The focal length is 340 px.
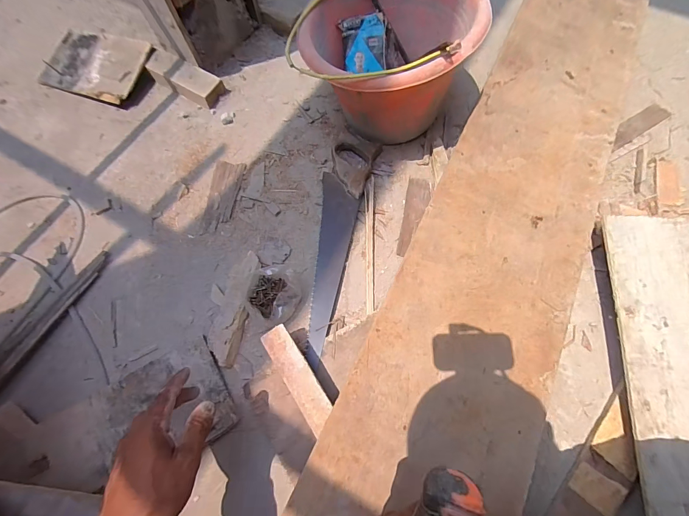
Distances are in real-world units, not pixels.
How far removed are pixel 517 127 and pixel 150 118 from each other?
2.394 feet

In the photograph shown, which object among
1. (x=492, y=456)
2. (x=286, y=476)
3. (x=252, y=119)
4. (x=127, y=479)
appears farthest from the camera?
(x=252, y=119)

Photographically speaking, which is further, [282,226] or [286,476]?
[282,226]

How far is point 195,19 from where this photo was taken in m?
0.665

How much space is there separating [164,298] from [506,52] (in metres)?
0.805

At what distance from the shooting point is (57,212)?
0.627 m

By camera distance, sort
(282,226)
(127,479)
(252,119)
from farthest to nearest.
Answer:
1. (252,119)
2. (282,226)
3. (127,479)

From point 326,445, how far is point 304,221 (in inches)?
14.11

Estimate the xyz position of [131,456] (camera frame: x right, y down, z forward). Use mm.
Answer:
(-205, 191, 332)

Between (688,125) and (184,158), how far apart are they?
0.973 meters

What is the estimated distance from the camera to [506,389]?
452mm

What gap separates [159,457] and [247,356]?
21.8cm

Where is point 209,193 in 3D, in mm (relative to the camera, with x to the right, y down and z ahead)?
(-253, -121, 644)

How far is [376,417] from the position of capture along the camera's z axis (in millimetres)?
435

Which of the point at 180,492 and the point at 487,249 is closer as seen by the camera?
the point at 180,492

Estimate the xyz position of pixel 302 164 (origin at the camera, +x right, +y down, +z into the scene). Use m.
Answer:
(-0.081, -0.180, 0.663)

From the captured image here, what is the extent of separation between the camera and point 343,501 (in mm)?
402

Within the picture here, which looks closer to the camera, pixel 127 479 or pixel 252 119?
pixel 127 479

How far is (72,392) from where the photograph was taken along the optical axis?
0.523 m

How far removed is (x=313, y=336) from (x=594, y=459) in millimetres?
411

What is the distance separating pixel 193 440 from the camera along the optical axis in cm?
35.3

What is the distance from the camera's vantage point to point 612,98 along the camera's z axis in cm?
65.9

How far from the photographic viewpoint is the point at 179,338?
0.547 meters
